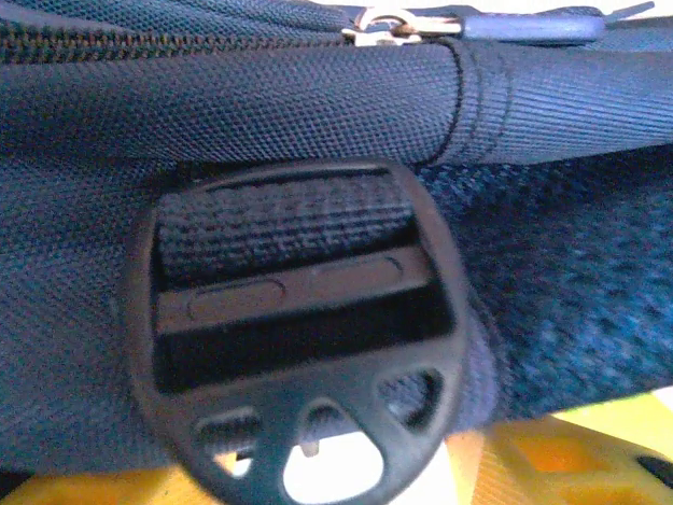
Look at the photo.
How far away does the spot at pixel <242, 387> sit from the point where this was shot? Answer in cm. Answer: Approximately 5cm
depth from camera for the spot at pixel <333, 204>
Answer in cm. Answer: Approximately 6cm
Please tell me the depth of the spot at pixel <373, 207> as seen from the camera. Answer in cm. Answer: Approximately 6cm
What's the camera's distance to the spot at pixel <125, 412>? Answer in cm. Answer: Approximately 6cm
Measure the straight-line distance from the spot at pixel <458, 75> to the spot at pixel <370, 157>. Answer in cm. Answer: Approximately 2cm
